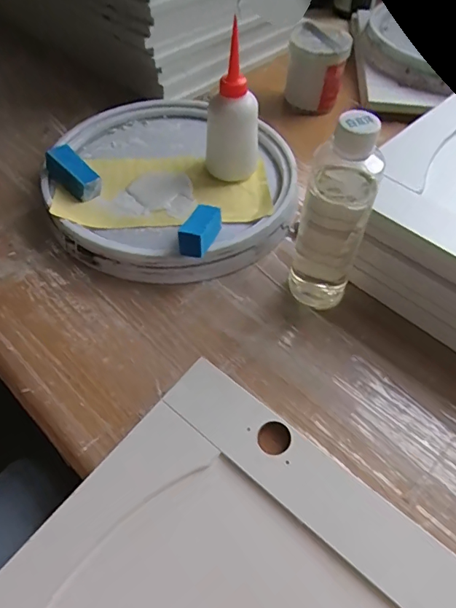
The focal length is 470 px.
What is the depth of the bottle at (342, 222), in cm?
41.8
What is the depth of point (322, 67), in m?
0.64
